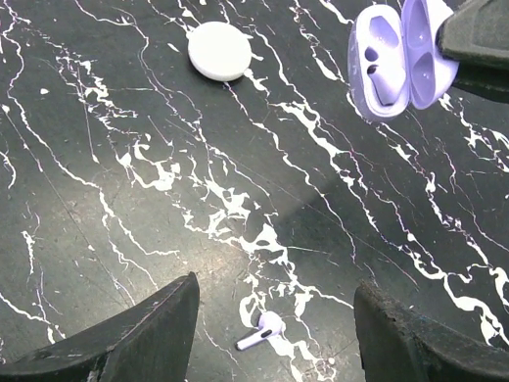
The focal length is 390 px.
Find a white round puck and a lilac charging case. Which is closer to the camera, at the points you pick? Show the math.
White round puck: pixel (219, 49), depth ≈ 29.6 cm
Lilac charging case: pixel (397, 68), depth ≈ 16.6 cm
Depths: 16.6 < 29.6
Closer: lilac charging case
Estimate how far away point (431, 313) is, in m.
0.30
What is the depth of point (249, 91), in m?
0.31
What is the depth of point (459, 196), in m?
0.34
